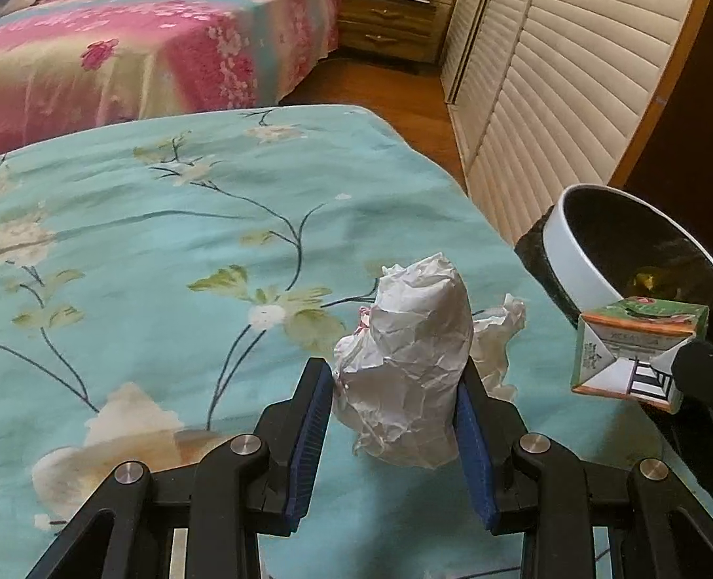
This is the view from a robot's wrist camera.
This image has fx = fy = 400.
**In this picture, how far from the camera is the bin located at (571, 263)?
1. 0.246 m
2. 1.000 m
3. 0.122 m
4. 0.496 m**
1.

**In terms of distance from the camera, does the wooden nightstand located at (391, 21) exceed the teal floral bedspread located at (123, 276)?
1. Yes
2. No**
1.

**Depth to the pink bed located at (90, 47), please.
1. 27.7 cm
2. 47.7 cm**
2.

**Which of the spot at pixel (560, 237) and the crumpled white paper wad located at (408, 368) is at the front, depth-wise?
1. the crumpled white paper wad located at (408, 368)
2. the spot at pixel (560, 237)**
1.

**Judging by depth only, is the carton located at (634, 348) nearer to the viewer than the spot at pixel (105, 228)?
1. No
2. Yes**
2.

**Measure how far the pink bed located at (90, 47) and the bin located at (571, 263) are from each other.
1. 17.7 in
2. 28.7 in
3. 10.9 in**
2.

